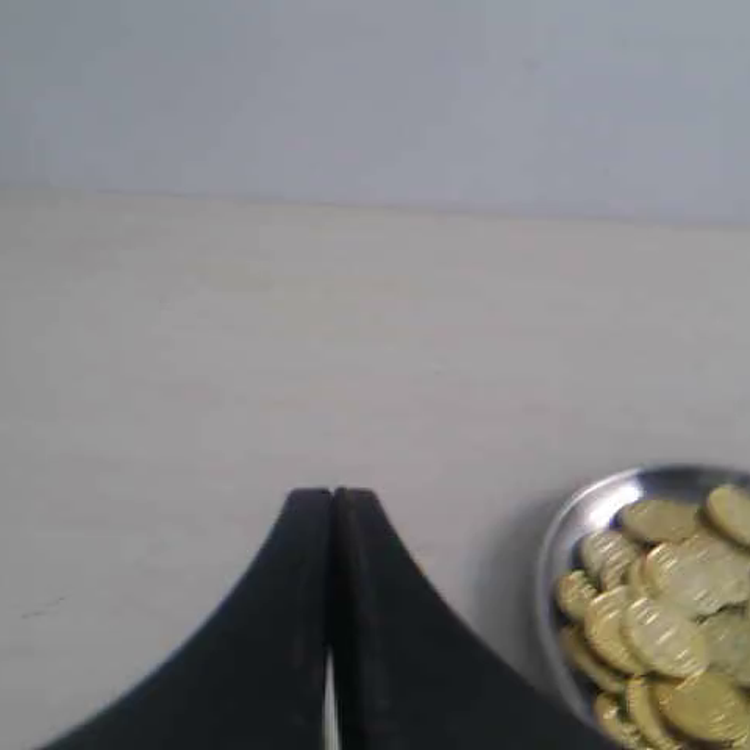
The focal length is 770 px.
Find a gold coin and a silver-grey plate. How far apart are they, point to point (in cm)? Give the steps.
Gold coin: at (703, 707), depth ~ 29.3 cm
Silver-grey plate: at (589, 511), depth ~ 38.1 cm
Gap across the image ~ 5.5 cm
Depth gap = 38.1 - 29.3 = 8.8 cm
Total distance = sqrt(gap across the image**2 + depth gap**2) = sqrt(5.5**2 + 8.8**2) = 10.4 cm
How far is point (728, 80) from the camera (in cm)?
61.9
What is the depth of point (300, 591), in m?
0.086
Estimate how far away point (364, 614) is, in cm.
8.1
